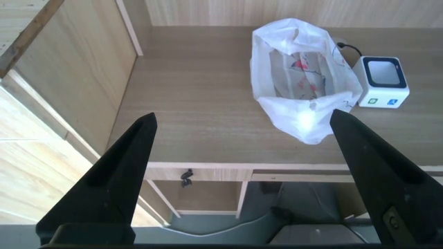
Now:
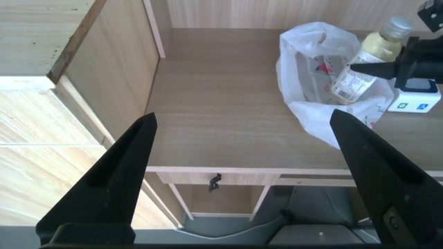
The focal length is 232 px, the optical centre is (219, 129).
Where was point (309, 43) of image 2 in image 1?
[283, 39]
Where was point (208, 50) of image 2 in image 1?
[186, 48]
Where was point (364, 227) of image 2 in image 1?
[350, 224]
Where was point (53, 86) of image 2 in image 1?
[0, 80]
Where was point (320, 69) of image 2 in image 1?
[296, 66]
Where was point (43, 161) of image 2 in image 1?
[11, 157]
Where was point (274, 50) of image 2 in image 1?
[249, 46]
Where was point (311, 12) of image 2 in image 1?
[288, 10]
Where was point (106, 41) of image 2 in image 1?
[68, 38]
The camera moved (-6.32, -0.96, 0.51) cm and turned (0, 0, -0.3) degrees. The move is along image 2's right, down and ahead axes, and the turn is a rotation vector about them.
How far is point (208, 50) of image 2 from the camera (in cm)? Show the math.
Match in image 1: (186, 48)
Lens distortion: small
With the camera's turn undone = (186, 48) rotated by (0, 0, 0.3) degrees = (186, 48)
Parallax in x = 186 - 208 = -22 px
Pixels from centre = 186 - 219 = -33 px
Depth = (focal length * move right - pixels from centre * move ahead) / parallax = (232 * (-6.32) - (-33) * 0.51) / (-22) = (-1466.24 - (-16.83)) / (-22) = -1449.41 / (-22) = 65.9 cm
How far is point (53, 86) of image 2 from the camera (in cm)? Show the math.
Match in image 1: (0, 80)
Lens distortion: small
With the camera's turn undone = (0, 80) rotated by (0, 0, 0.3) degrees = (0, 79)
Parallax in x = 0 - 53 = -53 px
Pixels from centre = 0 - 219 = -219 px
Depth = (focal length * move right - pixels from centre * move ahead) / parallax = (232 * (-6.32) - (-219) * 0.51) / (-53) = (-1466.24 - (-111.69)) / (-53) = -1354.55 / (-53) = 25.6 cm
